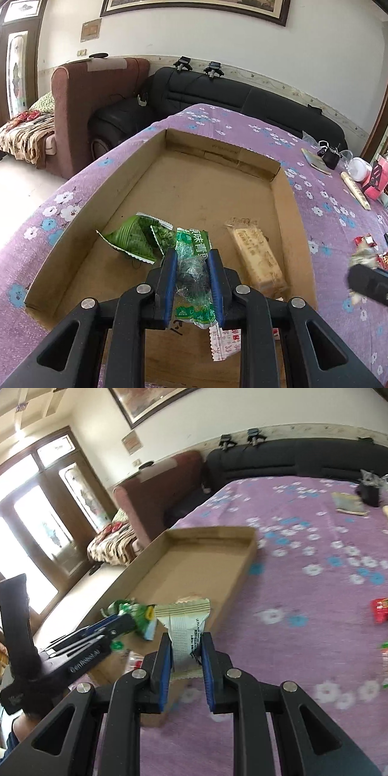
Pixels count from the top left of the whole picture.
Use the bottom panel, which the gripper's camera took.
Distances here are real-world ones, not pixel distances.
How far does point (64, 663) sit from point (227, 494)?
0.587m

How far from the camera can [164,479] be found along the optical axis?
133.1cm

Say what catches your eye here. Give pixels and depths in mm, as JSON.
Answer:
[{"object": "pale wafer packet", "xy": [186, 627], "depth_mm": 107}, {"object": "purple-clothed counter", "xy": [306, 597], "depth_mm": 197}]

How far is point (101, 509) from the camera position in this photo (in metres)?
2.871

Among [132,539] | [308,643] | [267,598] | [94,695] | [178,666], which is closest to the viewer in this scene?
[94,695]

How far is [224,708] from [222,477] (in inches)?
65.78

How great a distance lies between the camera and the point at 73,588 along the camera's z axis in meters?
2.551

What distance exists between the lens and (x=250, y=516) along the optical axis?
38.4 centimetres

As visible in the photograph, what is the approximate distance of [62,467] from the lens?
2.059 m

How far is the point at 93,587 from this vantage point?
2229 mm

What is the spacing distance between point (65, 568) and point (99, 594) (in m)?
1.183

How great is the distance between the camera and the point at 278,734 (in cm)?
4.9

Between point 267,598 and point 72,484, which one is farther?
point 72,484

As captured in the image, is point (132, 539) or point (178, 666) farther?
point (132, 539)

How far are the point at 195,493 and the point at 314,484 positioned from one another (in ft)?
4.154

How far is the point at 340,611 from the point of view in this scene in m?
0.162

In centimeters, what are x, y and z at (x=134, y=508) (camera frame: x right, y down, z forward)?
(-43.5, -54.3, 122.7)

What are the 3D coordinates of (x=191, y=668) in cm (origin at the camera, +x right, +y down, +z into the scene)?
(-0.1, 5.4, 10.5)
